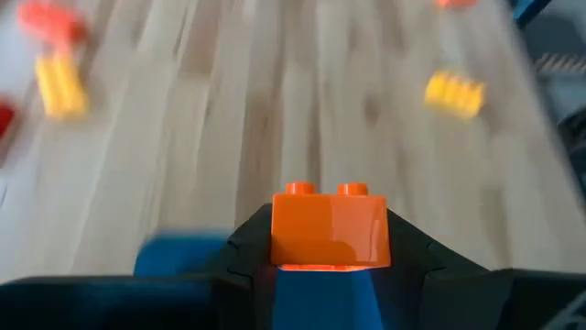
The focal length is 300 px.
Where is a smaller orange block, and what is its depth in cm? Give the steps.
Pixel: (330, 227)
Edges: (272, 226), (387, 226)
Size in pixels = 387 − 272 = 115 px
Actual size ≈ 3.2 cm
Depth = focal length × actual size ÷ size in pixels = 300 × 3.2 ÷ 115 = 8.3 cm
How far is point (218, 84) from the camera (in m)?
0.35
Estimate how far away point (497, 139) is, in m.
0.37
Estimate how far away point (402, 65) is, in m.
0.40
